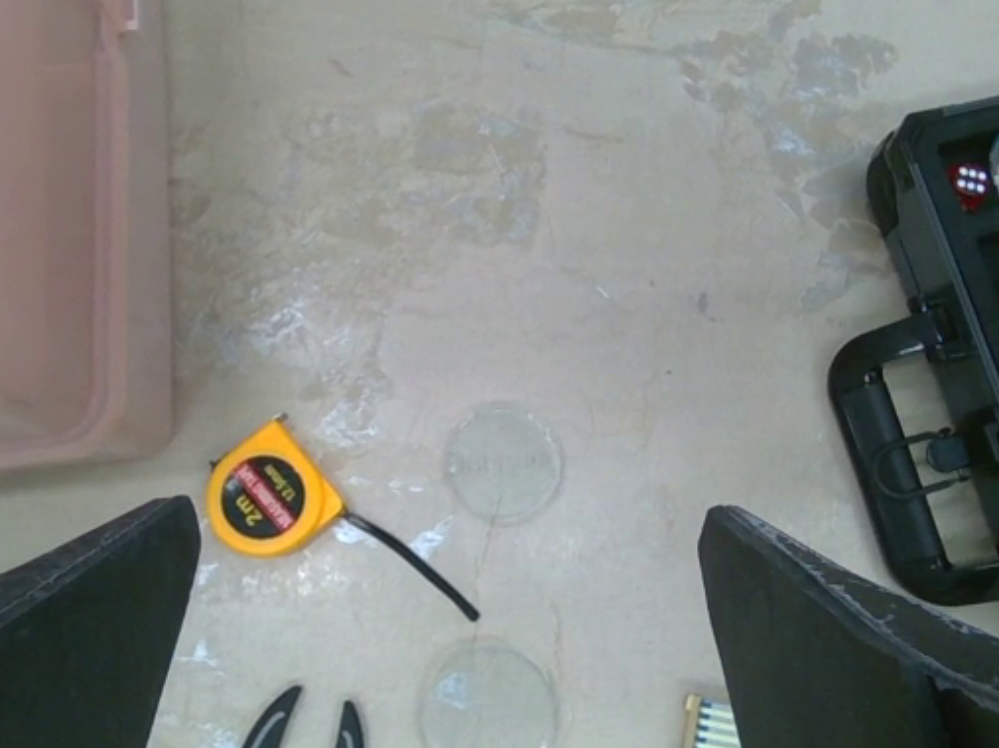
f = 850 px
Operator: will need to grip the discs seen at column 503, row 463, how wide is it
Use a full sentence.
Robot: Edge to edge, the discs seen at column 503, row 463 spans 61 mm.
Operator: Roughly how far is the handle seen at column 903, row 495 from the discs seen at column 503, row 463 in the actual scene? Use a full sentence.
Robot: Going straight from the handle seen at column 903, row 495 to the discs seen at column 503, row 463 covers 196 mm.
